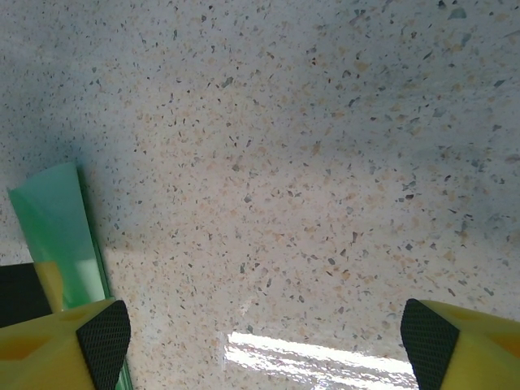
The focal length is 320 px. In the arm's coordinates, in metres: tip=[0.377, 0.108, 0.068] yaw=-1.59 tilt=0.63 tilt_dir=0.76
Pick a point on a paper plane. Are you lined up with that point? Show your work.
Paper plane: at (57, 218)
Going straight down, the gripper lands at: (324, 269)
Offset right in the picture ≈ -0.205 m
Offset up in the picture ≈ 0.016 m
Picture right, in the arm's axes = (cos(yaw), sin(yaw)) = (cos(-1.59), sin(-1.59)) = (-0.019, -1.000)
Picture up, in the arm's axes = (-sin(yaw), cos(yaw)) = (1.000, -0.019)
Move = offset right × picture right + offset up × picture up = -0.205 × (-0.019, -1.000) + 0.016 × (1.000, -0.019) = (0.020, 0.205) m
Target = tip + move = (0.377, 0.108) + (0.020, 0.205) = (0.397, 0.313) m
Length of the move = √(0.020² + 0.205²) = 0.206 m
Lined up (within 0.02 m)? 0.206 ≥ 0.02, so no
